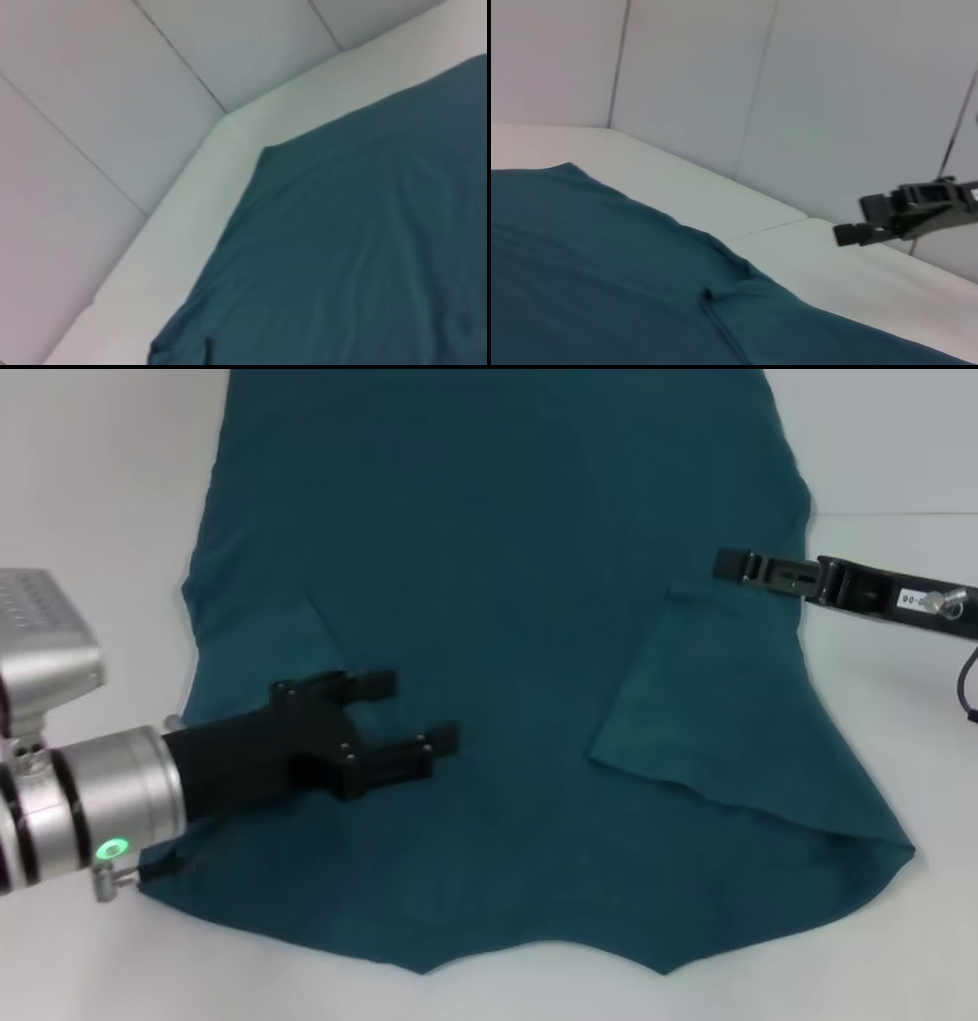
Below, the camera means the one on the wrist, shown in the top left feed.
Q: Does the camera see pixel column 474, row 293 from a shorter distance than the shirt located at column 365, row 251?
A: yes
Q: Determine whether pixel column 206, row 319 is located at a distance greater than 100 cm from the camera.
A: no
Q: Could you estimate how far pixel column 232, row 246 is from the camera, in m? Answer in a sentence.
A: From where the picture was taken, pixel column 232, row 246 is about 0.649 m away.
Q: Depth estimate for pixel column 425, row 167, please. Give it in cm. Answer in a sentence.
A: Pixel column 425, row 167 is at a depth of 49.6 cm.
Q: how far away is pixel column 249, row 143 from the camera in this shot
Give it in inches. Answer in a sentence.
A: Pixel column 249, row 143 sits 36.6 in from the camera.
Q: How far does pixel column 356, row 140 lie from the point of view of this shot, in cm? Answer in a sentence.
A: Seen from the camera, pixel column 356, row 140 lies at a depth of 63.9 cm.
